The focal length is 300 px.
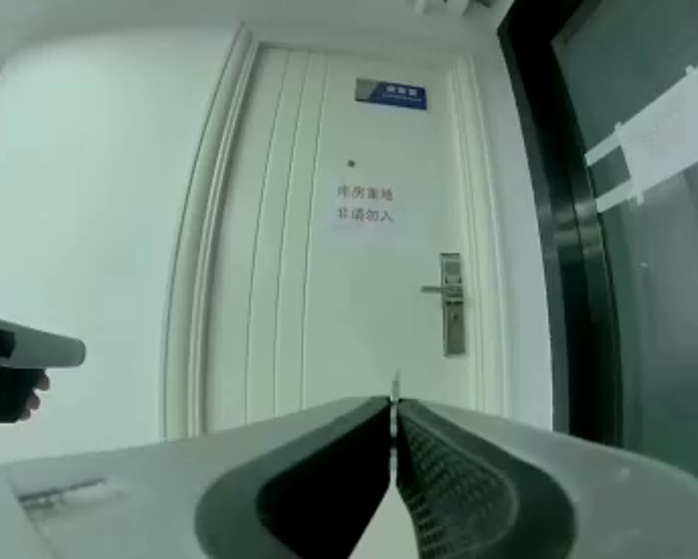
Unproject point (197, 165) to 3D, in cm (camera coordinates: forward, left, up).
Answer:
(90.4, 49.5, 35.2)

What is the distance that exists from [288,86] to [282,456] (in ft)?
4.068

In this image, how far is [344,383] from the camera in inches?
35.23

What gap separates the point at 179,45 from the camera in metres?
0.979

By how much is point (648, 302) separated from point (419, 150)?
898 millimetres

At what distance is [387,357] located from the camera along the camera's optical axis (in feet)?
2.991

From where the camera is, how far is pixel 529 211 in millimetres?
968

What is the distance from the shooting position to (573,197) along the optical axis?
0.899m

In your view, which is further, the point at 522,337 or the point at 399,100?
the point at 399,100

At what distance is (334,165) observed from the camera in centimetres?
98.6

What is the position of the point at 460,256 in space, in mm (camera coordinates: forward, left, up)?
(963, -368, 73)

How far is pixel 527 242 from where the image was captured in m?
0.950

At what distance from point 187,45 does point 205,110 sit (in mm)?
391

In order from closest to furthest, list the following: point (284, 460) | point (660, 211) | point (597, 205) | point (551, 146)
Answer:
point (284, 460) < point (660, 211) < point (597, 205) < point (551, 146)

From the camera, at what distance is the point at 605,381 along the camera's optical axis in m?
0.756

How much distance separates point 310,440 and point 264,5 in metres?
1.620

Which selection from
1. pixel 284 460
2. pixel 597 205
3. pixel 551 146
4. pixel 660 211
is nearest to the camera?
pixel 284 460

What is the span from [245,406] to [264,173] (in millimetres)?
722

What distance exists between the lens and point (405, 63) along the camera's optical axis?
1070 millimetres

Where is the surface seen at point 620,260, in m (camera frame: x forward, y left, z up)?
(0.725, -0.833, 0.038)

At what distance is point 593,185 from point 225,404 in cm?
138.0

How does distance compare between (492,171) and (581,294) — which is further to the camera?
(492,171)
